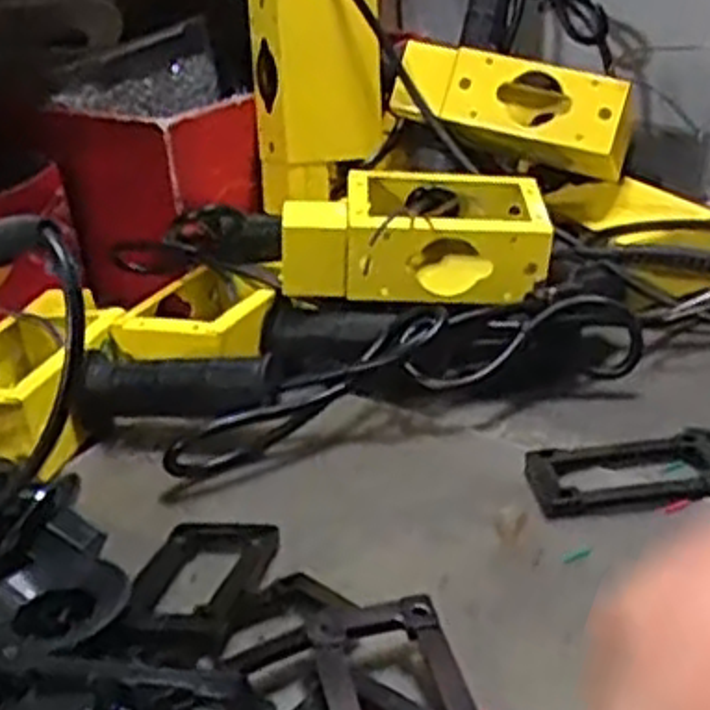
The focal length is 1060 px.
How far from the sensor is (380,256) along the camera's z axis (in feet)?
1.638

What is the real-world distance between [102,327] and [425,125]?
218 mm

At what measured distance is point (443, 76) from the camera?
1.892 feet

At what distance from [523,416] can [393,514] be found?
94 millimetres

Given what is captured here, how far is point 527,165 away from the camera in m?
0.654

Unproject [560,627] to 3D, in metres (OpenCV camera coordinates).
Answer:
(0.067, 0.088, 0.341)

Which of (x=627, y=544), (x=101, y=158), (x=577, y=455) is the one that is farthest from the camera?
(x=101, y=158)

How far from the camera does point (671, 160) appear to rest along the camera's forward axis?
0.695 meters

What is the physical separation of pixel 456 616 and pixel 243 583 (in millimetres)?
77

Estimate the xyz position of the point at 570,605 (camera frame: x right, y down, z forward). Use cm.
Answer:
(7.2, 8.3, 35.2)

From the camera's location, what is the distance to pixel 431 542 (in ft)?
1.293

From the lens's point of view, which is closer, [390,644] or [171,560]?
[390,644]

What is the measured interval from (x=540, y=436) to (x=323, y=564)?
0.390ft

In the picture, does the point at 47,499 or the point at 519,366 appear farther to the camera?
the point at 519,366

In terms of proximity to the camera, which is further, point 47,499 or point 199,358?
point 199,358

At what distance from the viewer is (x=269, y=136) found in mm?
602

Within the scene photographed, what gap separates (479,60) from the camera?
1.883 ft

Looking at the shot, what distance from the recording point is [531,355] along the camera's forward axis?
47.4 cm

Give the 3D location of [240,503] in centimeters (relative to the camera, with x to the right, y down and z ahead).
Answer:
(-4.6, 6.0, 43.2)

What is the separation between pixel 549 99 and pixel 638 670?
0.517 metres

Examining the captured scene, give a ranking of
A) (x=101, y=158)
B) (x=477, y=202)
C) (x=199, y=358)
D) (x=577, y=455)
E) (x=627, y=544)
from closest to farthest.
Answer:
(x=627, y=544), (x=577, y=455), (x=199, y=358), (x=477, y=202), (x=101, y=158)

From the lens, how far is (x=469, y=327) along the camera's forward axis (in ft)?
1.589

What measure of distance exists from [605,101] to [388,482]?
25.5 centimetres
